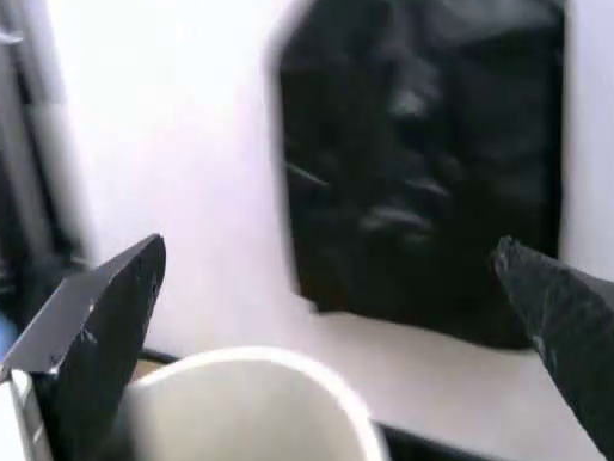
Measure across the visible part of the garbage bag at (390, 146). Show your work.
Physical size: about 29.1 cm
Edge pixels: (282, 144), (560, 150)
Size in the image = sqrt((560 - 282)^2 + (150 - 144)^2) = 278 px
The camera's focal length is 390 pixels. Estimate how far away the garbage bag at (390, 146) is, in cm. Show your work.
Depth = focal length * physical size / size in the image = 390 * 29.1 / 278 = 40.8 cm
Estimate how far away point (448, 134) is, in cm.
37.2
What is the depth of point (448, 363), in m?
0.513
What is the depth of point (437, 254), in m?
0.407
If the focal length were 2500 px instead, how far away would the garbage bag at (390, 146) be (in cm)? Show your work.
Depth = focal length * physical size / size in the image = 2500 * 29.1 / 278 = 261.7 cm
